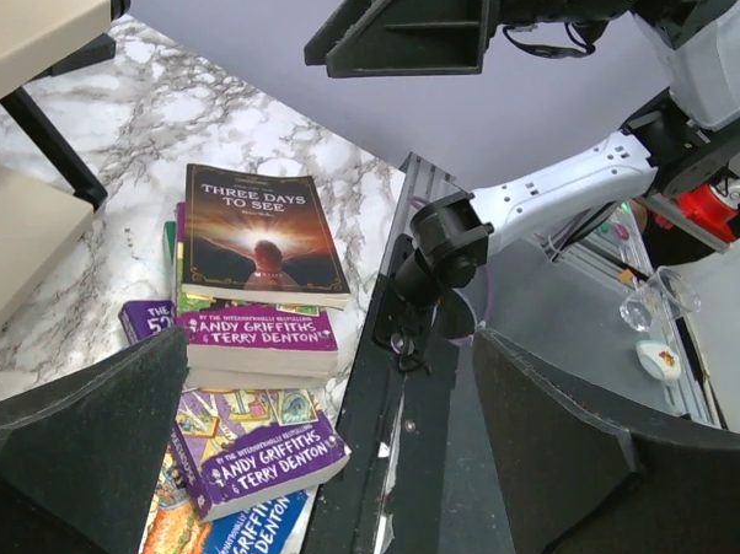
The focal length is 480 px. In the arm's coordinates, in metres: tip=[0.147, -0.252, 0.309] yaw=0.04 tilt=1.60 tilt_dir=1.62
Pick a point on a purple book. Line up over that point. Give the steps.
Purple book: at (250, 447)
Where the gripper would land: (187, 534)
Gap right in the picture: about 0.033 m
Gap up in the picture: about 0.064 m
Picture right, in the arm's axes = (cos(yaw), sin(yaw)) = (cos(0.04), sin(0.04)) = (0.999, 0.040)
Picture up, in the arm's axes = (-sin(yaw), cos(yaw)) = (-0.040, 0.999)
Move = gap right * picture right + gap up * picture up = 0.033 * (0.999, 0.040) + 0.064 * (-0.040, 0.999) = (0.030, 0.065) m
Target = tip + move = (0.147, -0.252) + (0.030, 0.065) = (0.177, -0.187) m
Distance to move = sqrt(0.030^2 + 0.065^2) = 0.072 m
Lined up to begin with (within 0.02 m)? 0.072 >= 0.02, so no
